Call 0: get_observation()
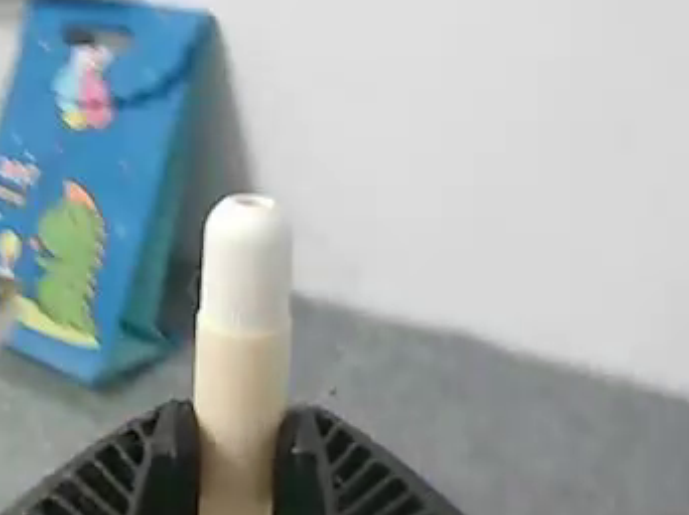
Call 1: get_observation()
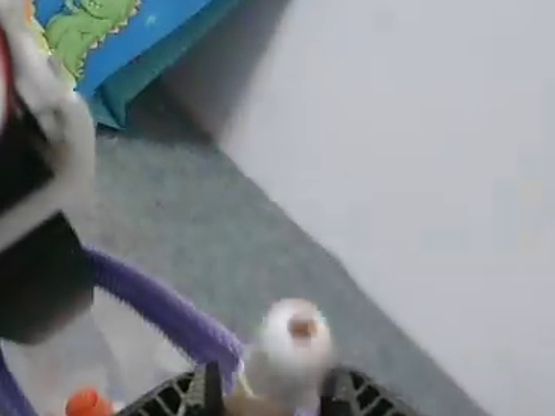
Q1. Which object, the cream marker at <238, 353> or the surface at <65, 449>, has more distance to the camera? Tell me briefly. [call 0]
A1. I'd go with the surface at <65, 449>.

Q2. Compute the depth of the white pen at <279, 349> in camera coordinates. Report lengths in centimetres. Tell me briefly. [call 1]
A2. Depth: 11.3cm.

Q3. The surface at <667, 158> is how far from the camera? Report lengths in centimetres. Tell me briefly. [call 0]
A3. It's roughly 49.6cm from the lens.

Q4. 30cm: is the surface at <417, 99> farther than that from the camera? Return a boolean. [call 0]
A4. true

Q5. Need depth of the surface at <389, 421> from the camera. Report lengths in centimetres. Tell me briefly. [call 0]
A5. About 54.5cm from the camera.

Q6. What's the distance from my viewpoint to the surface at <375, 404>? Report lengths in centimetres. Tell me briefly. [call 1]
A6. I'd say 10.7cm.

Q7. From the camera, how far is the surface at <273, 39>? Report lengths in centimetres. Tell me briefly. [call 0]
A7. 60.7cm from the camera.

